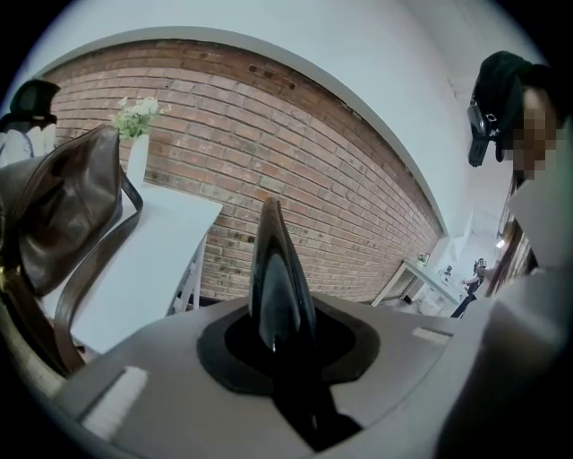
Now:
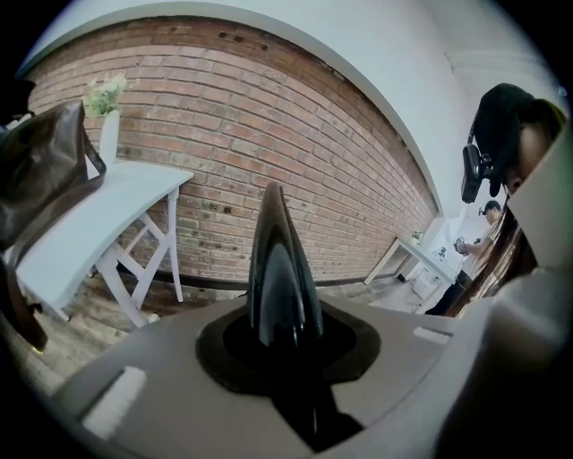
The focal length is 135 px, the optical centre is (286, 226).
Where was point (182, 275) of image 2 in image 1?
[200, 297]
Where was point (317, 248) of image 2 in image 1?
[329, 274]
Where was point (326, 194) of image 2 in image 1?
[341, 225]
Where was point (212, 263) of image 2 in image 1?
[230, 286]
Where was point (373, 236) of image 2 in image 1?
[382, 261]
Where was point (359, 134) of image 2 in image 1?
[372, 170]
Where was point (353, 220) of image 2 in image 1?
[363, 248]
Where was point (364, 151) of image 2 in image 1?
[376, 186]
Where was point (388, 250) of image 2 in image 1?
[395, 273]
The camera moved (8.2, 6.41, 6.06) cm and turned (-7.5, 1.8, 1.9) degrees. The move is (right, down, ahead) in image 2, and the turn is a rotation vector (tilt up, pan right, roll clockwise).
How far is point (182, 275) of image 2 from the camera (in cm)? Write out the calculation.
In image 1: (200, 297)
Lens distortion: too large to triangulate
Depth ~ 71.3 cm
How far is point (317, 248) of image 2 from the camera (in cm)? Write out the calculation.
In image 1: (329, 274)
Lens distortion: small
Without the rotation = (329, 274) rotated by (7.5, -1.8, -1.9) degrees = (324, 253)
Disparity in x = 324 - 317 = 7 px, too small to triangulate
Depth ~ 95.3 cm
